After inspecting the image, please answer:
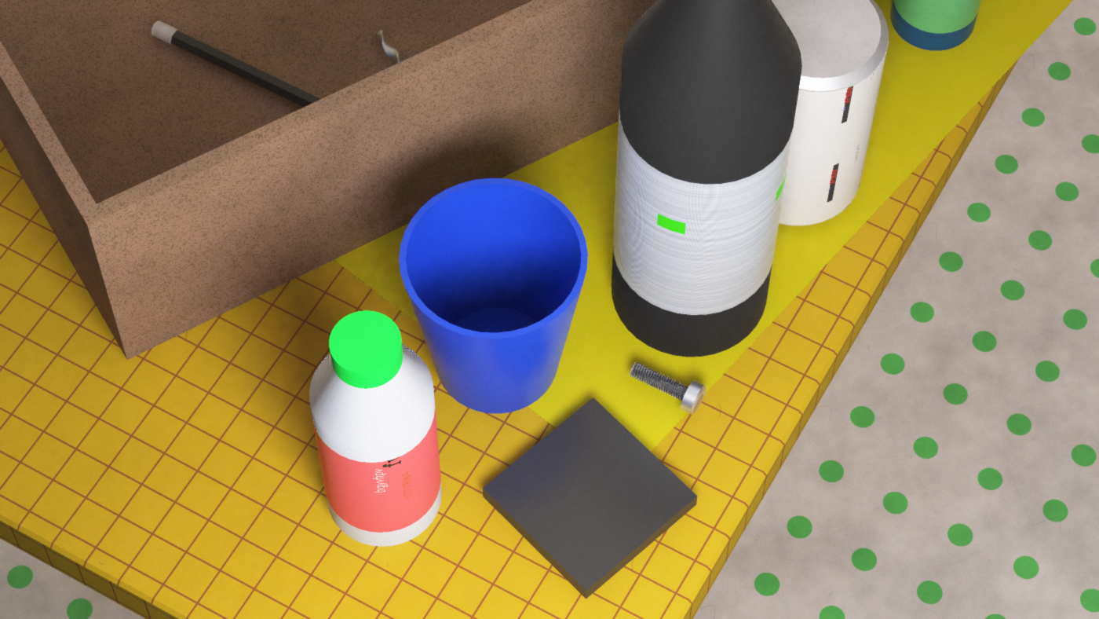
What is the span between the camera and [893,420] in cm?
198.5

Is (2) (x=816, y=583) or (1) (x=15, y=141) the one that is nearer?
(1) (x=15, y=141)

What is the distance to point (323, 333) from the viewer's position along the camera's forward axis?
1.19 metres

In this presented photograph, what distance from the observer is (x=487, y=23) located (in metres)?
1.14

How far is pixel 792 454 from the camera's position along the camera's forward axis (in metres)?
1.97

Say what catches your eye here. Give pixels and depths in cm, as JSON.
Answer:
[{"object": "tile", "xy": [589, 497], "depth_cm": 113.5}, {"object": "cup", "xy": [494, 286], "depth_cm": 118.0}]

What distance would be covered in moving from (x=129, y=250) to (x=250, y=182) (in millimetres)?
62

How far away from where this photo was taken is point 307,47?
127.2 centimetres

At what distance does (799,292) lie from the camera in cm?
120.2

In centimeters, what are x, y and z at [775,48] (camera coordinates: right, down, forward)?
(9.3, -10.7, 101.5)

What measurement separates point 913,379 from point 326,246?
2.972 ft

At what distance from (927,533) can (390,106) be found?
3.028 ft

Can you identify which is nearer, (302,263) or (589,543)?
(589,543)

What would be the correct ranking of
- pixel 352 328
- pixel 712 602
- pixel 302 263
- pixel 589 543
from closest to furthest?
1. pixel 352 328
2. pixel 589 543
3. pixel 302 263
4. pixel 712 602

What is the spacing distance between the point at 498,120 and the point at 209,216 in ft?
0.51

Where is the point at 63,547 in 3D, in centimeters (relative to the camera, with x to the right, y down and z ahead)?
(-22.2, 10.9, 113.2)

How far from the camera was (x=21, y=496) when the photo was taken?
3.758ft

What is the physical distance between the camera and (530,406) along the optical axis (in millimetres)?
1169
